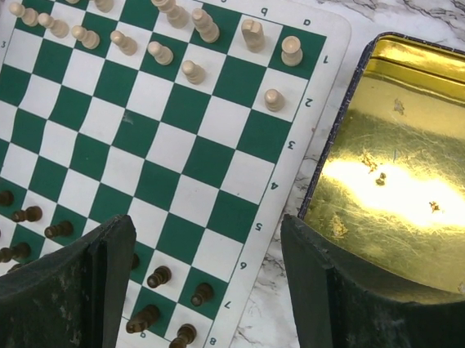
- fingertip-to-pawn located at column 121, row 40 distance: 8.7 inches
- the green-and-white checked board located at column 107, row 140 ahead of fingertips along the gripper's axis: 6.3 inches
- the gold tray located at column 434, row 198 depth along approach from the fingertips: 3.1 inches
- the gold tray located at column 434, row 198 L/R of the gripper: Right
